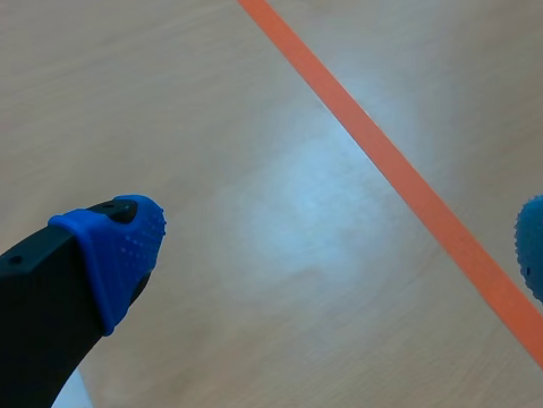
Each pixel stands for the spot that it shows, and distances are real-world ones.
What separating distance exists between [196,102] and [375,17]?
0.492ft

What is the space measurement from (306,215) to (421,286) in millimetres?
75

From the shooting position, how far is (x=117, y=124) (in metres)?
0.305

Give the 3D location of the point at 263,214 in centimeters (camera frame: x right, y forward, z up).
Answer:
(-0.4, 26.5, -0.6)

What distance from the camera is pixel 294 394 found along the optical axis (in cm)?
22.0

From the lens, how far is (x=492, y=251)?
24.3 centimetres

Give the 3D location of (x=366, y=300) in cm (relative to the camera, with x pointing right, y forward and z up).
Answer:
(5.1, 23.7, -5.2)

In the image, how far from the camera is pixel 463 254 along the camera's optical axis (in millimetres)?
243

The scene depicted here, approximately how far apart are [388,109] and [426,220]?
0.083 meters

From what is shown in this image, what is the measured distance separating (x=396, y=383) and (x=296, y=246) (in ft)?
0.290

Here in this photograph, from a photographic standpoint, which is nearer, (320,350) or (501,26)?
(320,350)

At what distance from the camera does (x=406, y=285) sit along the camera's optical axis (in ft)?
0.784

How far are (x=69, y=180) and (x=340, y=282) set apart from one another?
0.588 feet

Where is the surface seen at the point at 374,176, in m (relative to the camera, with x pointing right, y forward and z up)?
(0.063, 0.270, 0.017)

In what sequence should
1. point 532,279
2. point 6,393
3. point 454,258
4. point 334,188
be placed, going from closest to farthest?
point 6,393 < point 532,279 < point 454,258 < point 334,188

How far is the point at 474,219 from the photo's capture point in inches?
9.91

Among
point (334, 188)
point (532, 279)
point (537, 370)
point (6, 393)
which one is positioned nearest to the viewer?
point (6, 393)

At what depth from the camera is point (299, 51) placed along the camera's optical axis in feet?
1.050

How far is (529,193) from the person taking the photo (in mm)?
255

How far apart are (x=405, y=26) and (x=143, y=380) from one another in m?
0.290

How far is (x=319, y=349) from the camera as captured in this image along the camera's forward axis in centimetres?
22.9

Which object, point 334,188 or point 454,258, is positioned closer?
point 454,258

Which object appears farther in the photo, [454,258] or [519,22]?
[519,22]
